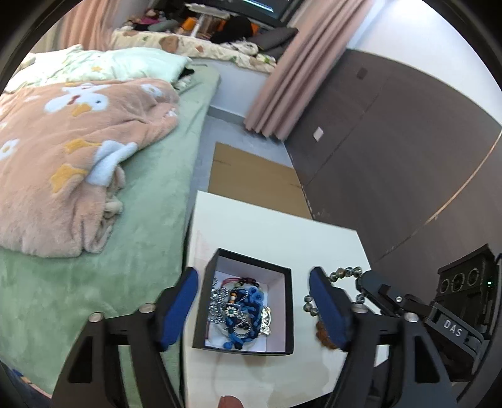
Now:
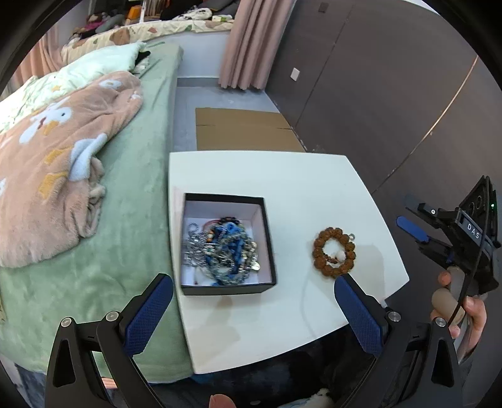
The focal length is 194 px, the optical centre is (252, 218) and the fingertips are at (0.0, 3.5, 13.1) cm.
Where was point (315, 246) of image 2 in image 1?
[320, 318]
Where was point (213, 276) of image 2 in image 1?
[226, 335]
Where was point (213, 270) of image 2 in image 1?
[229, 330]
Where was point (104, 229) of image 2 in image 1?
[112, 252]
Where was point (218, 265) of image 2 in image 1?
[235, 326]
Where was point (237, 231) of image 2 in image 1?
[258, 295]
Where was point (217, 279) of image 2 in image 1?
[230, 339]
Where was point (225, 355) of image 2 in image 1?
out of view
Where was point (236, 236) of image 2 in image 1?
[258, 301]
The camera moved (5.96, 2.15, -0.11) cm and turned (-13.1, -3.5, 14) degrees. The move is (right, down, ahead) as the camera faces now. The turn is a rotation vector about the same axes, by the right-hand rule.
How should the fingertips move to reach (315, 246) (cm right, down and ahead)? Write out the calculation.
Same point in image 1: (320, 318)
Lens distortion: too large to triangulate
Estimated depth: about 29.9 cm
Right of the camera: about 10.2 cm
Down from the camera: about 4.6 cm
From the fingertips = (right, down, depth) - fingertips = (10.2, 4.6, 29.9) - (0.0, 3.5, 13.1) = (10.2, 1.1, 16.8) cm
If I closed now, would that point be between the fingertips? no
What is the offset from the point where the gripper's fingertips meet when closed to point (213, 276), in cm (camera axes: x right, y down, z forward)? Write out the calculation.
Same point in image 1: (226, 335)
Lens distortion: large, but it has little effect on this depth
Corrected for the turn = (226, 335) rotated by (13.1, 3.5, -14) degrees = (261, 282)
Disparity in x = 261 - 213 = 48 px
Pixels from centre = 261 - 252 = 9 px
Depth = (focal length * move right - pixels from centre * move ahead) / disparity = (194 * 5.96 - 9 * (-0.11)) / 48 = (1156.24 - (-0.99)) / 48 = 1157.23 / 48 = 24.1 cm
Right of the camera: about -5.2 cm
Down from the camera: about 7.6 cm
From the fingertips = (right, down, depth) - fingertips = (-5.2, 7.6, 24.1) - (0.0, 3.5, 13.1) = (-5.2, 4.1, 11.0) cm
If I closed now, would that point be between the fingertips? no
